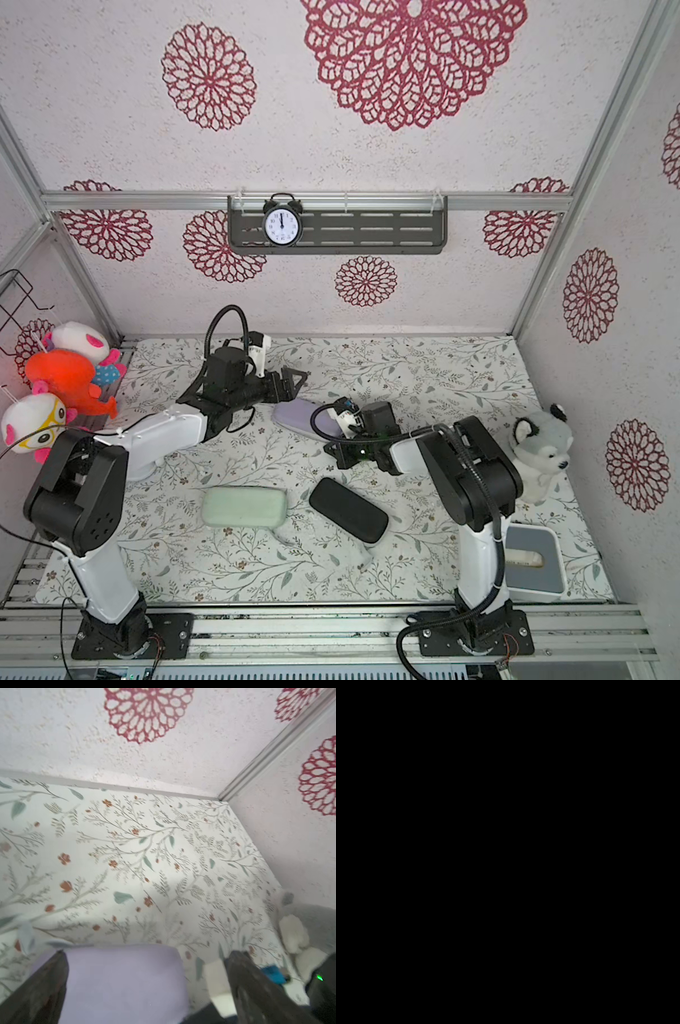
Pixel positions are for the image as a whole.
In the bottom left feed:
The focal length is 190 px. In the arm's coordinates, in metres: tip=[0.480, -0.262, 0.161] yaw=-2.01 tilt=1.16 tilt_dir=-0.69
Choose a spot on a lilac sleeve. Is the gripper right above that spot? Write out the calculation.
Lilac sleeve: pixel (124, 981)
Spot straight below the gripper: (89, 980)
Error right in the picture: about 0.037 m
Error up in the picture: about 0.001 m
Picture right, in the arm's axes = (cos(yaw), sin(yaw)) = (cos(-2.01), sin(-2.01)) = (-0.425, -0.905)
Picture up, in the arm's axes = (-sin(yaw), cos(yaw)) = (0.905, -0.425)
Move = error right * picture right + error up * picture up = 0.037 * (-0.425, -0.905) + 0.001 * (0.905, -0.425) = (-0.015, -0.034) m
Goal = tip + move = (0.480, -0.262) + (-0.015, -0.034) = (0.465, -0.296) m
Distance to move = sqrt((-0.015)^2 + (-0.034)^2) = 0.037 m
Lined up (within 0.02 m)? 0.037 >= 0.02, so no
